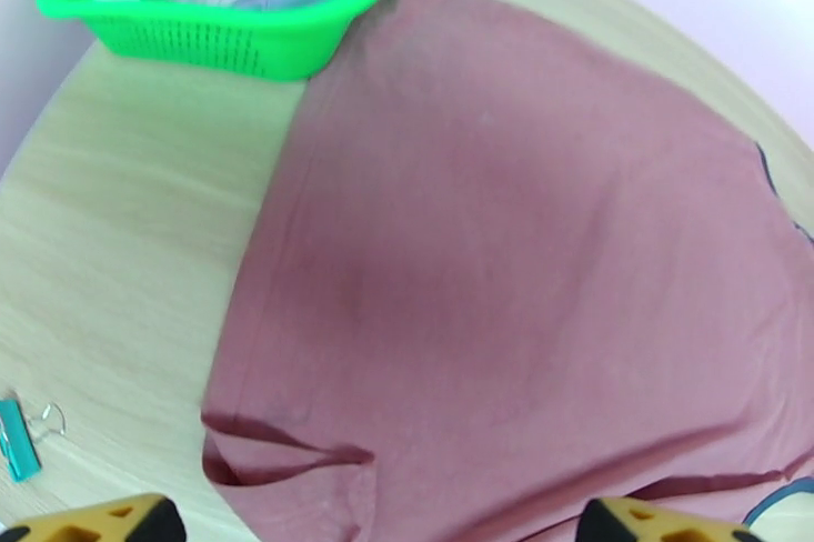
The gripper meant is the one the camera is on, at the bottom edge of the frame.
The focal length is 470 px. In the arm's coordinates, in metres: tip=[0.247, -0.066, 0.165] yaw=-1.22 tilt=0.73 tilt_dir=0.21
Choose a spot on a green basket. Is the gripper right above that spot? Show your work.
Green basket: pixel (272, 43)
Spot straight below the gripper: (341, 460)
Offset right in the image: about -0.052 m
Offset up in the image: about 0.228 m
Image right, in the arm's axes = (cos(yaw), sin(yaw)) = (cos(-1.22), sin(-1.22)) = (0.344, -0.939)
Image up, in the arm's axes = (-sin(yaw), cos(yaw)) = (0.939, 0.344)
Move = offset right * image right + offset up * image up = -0.052 * (0.344, -0.939) + 0.228 * (0.939, 0.344) = (0.196, 0.127) m
New position = tip + move = (0.247, -0.066) + (0.196, 0.127) = (0.443, 0.061) m
Length of the move = sqrt(0.196^2 + 0.127^2) = 0.234 m
Lined up (within 0.02 m)? 0.234 >= 0.02, so no
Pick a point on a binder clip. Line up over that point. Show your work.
Binder clip: pixel (16, 444)
Spot straight below the gripper: (341, 460)
Offset right in the image: about -0.203 m
Offset up in the image: about -0.012 m, ignoring height (the point only appears above the landing spot because of the viewpoint)
Image right, in the arm's axes = (cos(yaw), sin(yaw)) = (cos(-1.22), sin(-1.22)) = (0.344, -0.939)
Image up, in the arm's axes = (-sin(yaw), cos(yaw)) = (0.939, 0.344)
Move = offset right * image right + offset up * image up = -0.203 * (0.344, -0.939) + (-0.012) * (0.939, 0.344) = (-0.081, 0.186) m
New position = tip + move = (0.247, -0.066) + (-0.081, 0.186) = (0.166, 0.120) m
Length of the move = sqrt((-0.081)^2 + 0.186^2) = 0.203 m
Lined up already (within 0.02 m)? 0.203 >= 0.02, so no
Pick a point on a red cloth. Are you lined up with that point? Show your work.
Red cloth: pixel (522, 299)
Spot straight below the gripper: (341, 460)
Offset right in the image: about 0.109 m
Offset up in the image: about 0.094 m
Image right, in the arm's axes = (cos(yaw), sin(yaw)) = (cos(-1.22), sin(-1.22)) = (0.344, -0.939)
Image up, in the arm's axes = (-sin(yaw), cos(yaw)) = (0.939, 0.344)
Move = offset right * image right + offset up * image up = 0.109 * (0.344, -0.939) + 0.094 * (0.939, 0.344) = (0.126, -0.070) m
New position = tip + move = (0.247, -0.066) + (0.126, -0.070) = (0.373, -0.136) m
Length of the move = sqrt(0.126^2 + (-0.070)^2) = 0.144 m
Lined up (within 0.02 m)? 0.144 >= 0.02, so no
